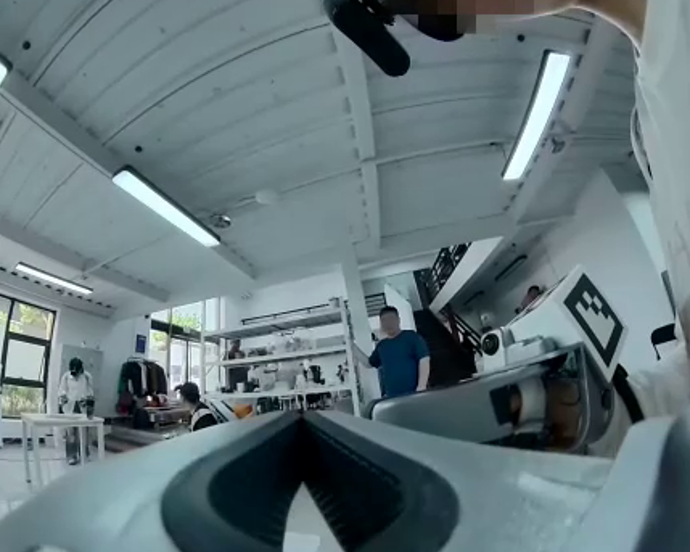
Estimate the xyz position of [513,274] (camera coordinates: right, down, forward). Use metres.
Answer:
(4.017, -0.076, 5.421)

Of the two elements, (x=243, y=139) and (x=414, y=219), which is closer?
(x=243, y=139)

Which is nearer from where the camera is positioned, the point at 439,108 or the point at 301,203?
the point at 439,108

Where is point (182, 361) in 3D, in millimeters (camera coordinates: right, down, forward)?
(-4191, 2244, 5246)

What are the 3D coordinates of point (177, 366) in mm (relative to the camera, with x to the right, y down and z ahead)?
(-4222, 2323, 5064)

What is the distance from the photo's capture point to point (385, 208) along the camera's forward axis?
298.1 cm

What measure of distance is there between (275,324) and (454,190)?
2.762m

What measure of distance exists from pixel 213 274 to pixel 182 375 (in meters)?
3.574

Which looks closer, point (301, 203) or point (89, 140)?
point (89, 140)

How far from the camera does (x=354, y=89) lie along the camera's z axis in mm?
1443

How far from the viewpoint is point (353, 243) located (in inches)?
140.24

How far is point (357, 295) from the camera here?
3281 mm

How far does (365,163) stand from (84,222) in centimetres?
313.5

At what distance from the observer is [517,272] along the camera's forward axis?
5.331 meters

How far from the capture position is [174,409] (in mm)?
4089

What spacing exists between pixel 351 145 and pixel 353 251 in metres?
1.666

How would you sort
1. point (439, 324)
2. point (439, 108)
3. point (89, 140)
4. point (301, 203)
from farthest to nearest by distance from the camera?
point (439, 324)
point (301, 203)
point (439, 108)
point (89, 140)

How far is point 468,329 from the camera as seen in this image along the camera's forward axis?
629.6 centimetres

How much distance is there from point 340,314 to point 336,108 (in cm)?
212.8

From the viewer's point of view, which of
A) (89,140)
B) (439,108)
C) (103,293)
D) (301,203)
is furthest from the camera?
(103,293)

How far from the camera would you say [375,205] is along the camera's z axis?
2570 mm

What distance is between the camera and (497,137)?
2.140m

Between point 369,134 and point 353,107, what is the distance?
28.0 centimetres
